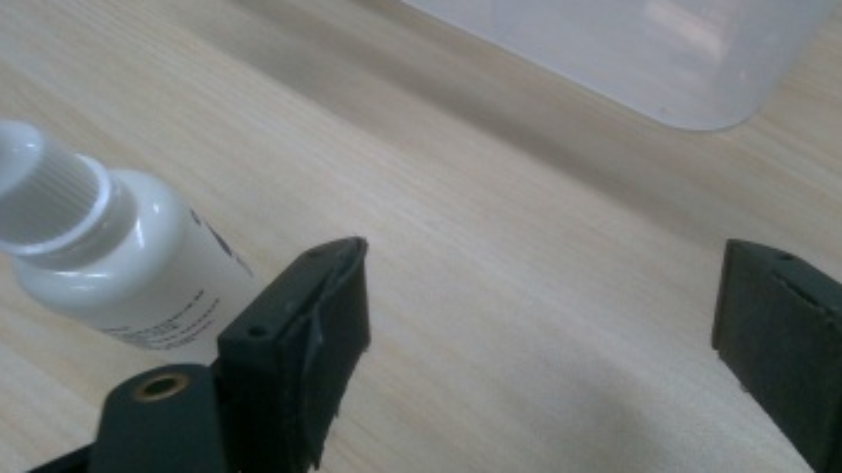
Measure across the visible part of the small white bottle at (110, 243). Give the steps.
Actual size ≈ 2.9 cm
Endpoints: (78, 318), (141, 173)
Size in the image = √((141 − 78)² + (318 − 173)²) = 158 px
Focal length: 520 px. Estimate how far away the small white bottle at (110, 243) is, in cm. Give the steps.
Depth = focal length × actual size / size in the image = 520 × 2.9 / 158 = 9.5 cm
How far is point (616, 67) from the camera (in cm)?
18.4
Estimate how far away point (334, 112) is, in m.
0.17
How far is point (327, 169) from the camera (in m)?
0.16
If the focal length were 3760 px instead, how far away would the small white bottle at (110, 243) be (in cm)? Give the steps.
Depth = focal length × actual size / size in the image = 3760 × 2.9 / 158 = 69.0 cm
